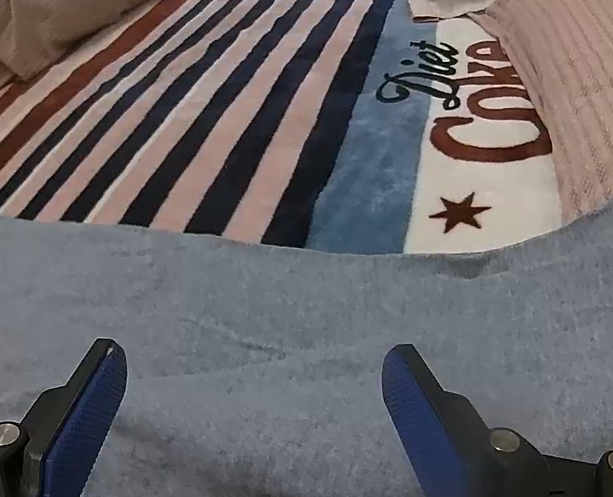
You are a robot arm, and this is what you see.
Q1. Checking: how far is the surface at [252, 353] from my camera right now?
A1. About 0.237 metres

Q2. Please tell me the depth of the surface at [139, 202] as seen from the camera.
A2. About 0.351 metres

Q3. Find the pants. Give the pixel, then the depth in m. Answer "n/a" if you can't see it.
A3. n/a

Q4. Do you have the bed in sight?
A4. Yep

